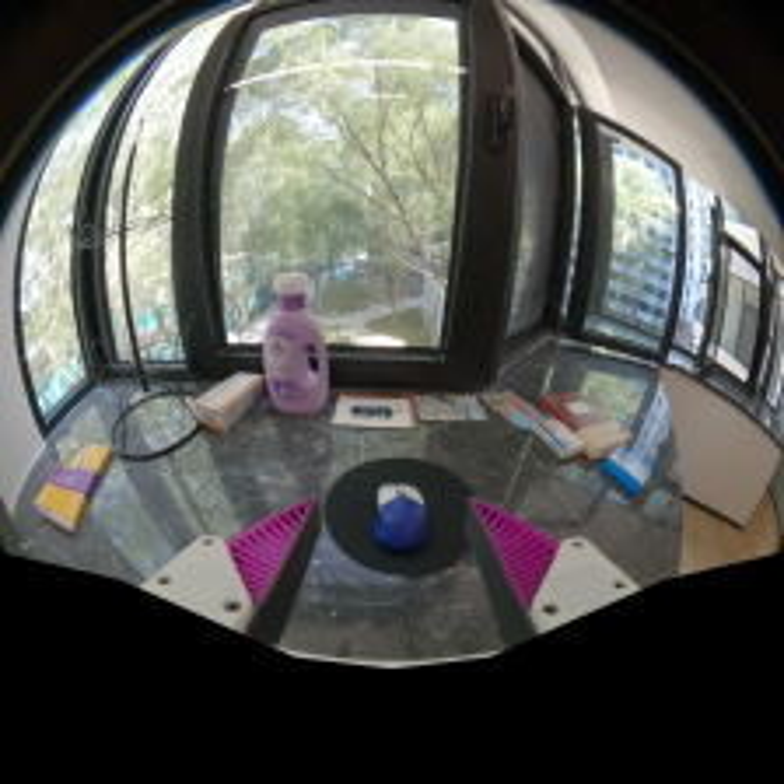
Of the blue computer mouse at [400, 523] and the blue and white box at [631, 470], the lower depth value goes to the blue computer mouse.
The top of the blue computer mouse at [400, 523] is 4.7 cm above the counter.
